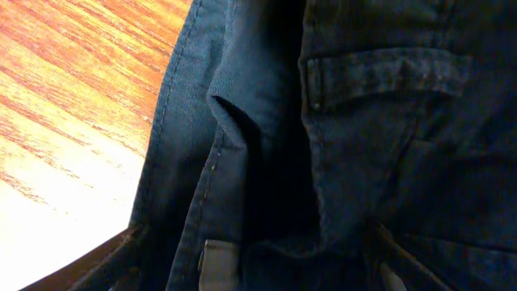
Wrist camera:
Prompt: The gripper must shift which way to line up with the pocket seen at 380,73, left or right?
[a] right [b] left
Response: a

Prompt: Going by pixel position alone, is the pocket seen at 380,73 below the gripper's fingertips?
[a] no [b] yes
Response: a

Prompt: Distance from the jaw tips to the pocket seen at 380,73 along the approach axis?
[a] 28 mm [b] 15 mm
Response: a

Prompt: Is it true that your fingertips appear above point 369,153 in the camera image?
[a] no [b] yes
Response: a

